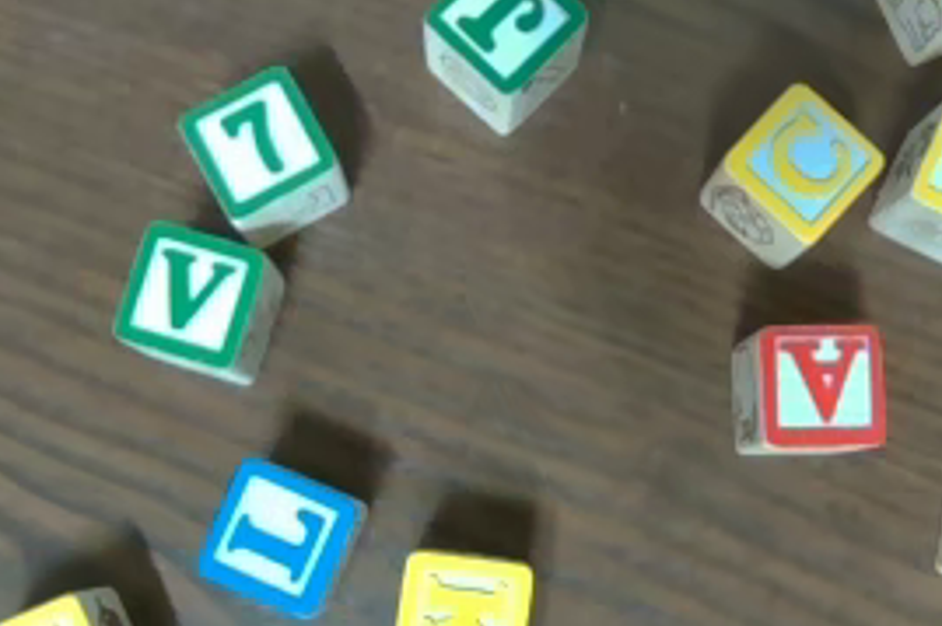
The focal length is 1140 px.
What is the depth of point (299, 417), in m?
0.299
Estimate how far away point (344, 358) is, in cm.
30.0
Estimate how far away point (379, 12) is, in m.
0.306
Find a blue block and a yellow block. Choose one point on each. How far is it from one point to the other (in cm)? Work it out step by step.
Blue block: pixel (281, 536), depth ≈ 26.6 cm
Yellow block: pixel (471, 592), depth ≈ 26.6 cm
Gap across the image ≈ 4.6 cm
Depth gap = 26.6 - 26.6 = 0.0 cm
Distance = √(gap across the image² + depth gap²) = √(4.6² + 0.0²) = 4.6 cm
